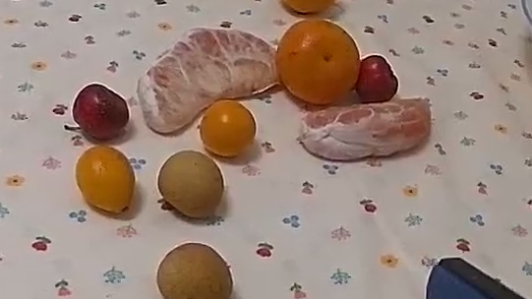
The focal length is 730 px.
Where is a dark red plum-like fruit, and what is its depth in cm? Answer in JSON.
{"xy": [100, 111], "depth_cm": 32.6}
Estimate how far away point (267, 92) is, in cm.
38.0
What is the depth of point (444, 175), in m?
0.34
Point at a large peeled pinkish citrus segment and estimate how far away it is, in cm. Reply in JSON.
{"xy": [205, 78], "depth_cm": 36.4}
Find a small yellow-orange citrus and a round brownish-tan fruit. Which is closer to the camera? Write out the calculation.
Small yellow-orange citrus: at (103, 178), depth ≈ 29.2 cm
Round brownish-tan fruit: at (195, 279), depth ≈ 25.1 cm
Compare the depths: 25.1 < 29.2
Answer: round brownish-tan fruit
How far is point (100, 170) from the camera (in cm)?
29.3
